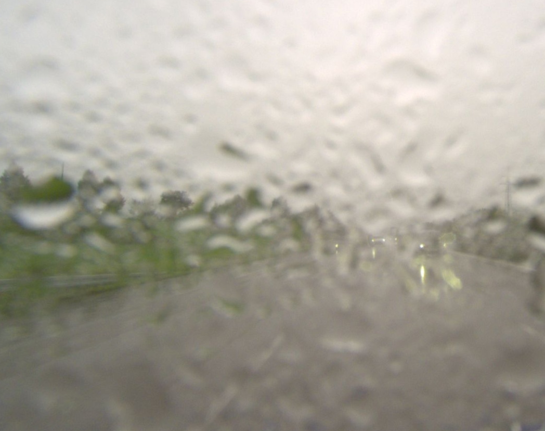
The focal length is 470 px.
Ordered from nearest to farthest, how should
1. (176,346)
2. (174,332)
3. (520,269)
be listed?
(176,346) < (174,332) < (520,269)

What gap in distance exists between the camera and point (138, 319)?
10746 millimetres

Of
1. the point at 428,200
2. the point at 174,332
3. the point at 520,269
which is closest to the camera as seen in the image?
the point at 428,200

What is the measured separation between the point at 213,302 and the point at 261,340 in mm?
5379

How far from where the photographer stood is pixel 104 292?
53.0 ft

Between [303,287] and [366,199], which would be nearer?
[366,199]

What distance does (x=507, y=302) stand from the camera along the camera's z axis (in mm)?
9708

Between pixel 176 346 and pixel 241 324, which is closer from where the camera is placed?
pixel 176 346

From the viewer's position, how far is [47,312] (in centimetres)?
1353

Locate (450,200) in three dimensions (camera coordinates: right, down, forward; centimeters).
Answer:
(111, -9, 275)

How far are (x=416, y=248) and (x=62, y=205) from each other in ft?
168

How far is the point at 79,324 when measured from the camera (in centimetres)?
1056

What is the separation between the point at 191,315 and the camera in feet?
35.3

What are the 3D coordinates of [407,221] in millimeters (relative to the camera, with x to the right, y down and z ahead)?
(906, 35, 2981)

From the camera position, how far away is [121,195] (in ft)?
219

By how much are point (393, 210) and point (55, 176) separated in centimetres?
5942

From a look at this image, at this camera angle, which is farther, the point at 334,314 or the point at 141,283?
the point at 141,283

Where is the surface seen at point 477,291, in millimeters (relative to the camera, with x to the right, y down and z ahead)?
(5492, 2006, 11616)

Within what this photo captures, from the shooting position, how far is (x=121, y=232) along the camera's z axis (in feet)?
202

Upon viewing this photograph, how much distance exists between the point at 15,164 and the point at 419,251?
40405 millimetres

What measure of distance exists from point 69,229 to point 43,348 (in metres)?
48.2

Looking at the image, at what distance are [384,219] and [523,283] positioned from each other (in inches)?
466

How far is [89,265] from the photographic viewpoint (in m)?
25.3
